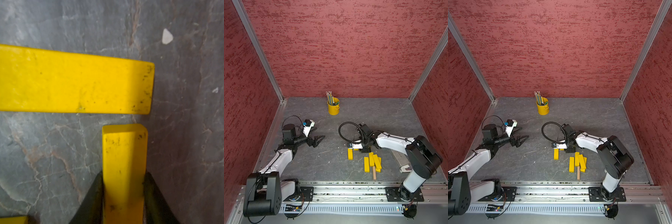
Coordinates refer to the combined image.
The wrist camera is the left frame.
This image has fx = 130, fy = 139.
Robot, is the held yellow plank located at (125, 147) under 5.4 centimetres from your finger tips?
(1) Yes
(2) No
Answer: (1)
